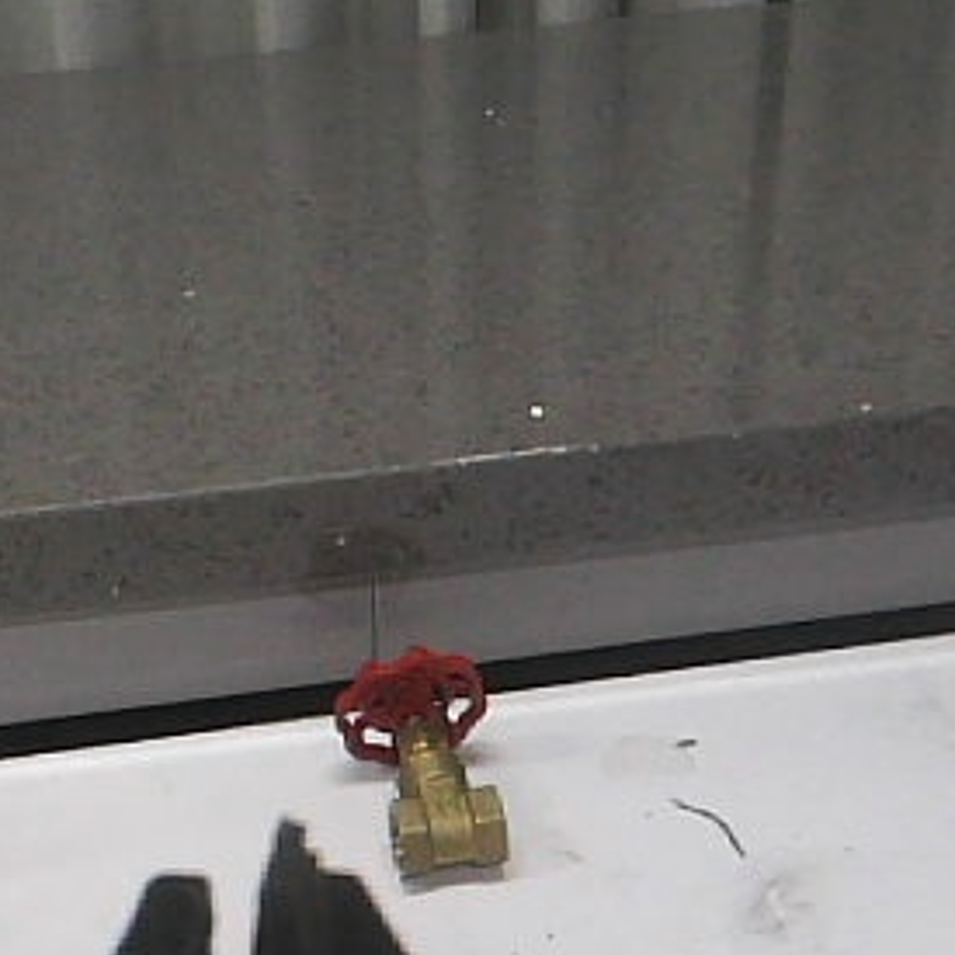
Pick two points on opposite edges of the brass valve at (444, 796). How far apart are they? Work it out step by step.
True size ~ 3.0 cm
Opposite edges: (401, 796), (498, 796)
Size in pixels = 498 - 401 = 97 px
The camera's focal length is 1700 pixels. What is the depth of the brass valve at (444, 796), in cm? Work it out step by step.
Depth = focal length * true size / size in pixels = 1700 * 3.0 / 97 = 52.6 cm
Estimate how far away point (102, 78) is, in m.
1.086
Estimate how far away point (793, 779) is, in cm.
56.3
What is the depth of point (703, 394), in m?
0.603
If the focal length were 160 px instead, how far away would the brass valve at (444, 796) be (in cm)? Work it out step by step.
Depth = focal length * true size / size in pixels = 160 * 3.0 / 97 = 4.9 cm
